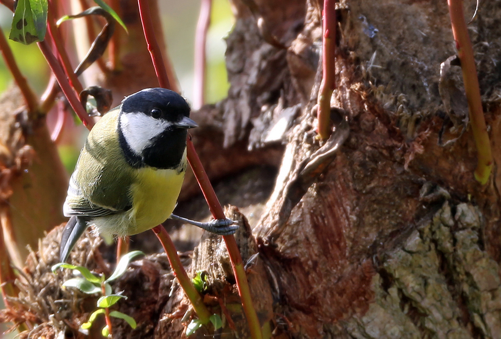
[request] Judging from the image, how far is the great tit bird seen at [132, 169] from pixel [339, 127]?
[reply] 9.7 cm
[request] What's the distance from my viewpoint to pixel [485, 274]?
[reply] 30.2 cm
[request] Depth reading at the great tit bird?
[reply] 31.0 cm
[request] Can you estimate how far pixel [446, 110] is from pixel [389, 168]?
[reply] 3.6 cm
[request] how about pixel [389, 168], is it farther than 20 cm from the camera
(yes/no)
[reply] yes
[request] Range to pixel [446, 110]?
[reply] 28.8 cm
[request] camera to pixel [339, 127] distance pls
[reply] 30.3 cm
